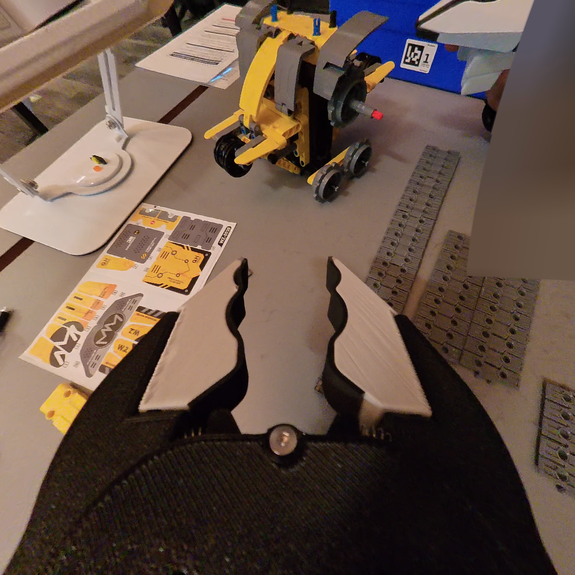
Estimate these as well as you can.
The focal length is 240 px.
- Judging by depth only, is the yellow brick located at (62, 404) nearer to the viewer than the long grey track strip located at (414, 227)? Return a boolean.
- True
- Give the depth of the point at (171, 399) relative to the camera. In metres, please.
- Looks like 0.064 metres.
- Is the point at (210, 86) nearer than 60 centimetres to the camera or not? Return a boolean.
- True
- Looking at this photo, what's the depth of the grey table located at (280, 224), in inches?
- 10.1 inches, roughly.
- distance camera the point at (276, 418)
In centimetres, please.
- Maybe 17.7 centimetres.
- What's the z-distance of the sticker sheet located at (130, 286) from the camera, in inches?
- Approximately 9.4 inches.
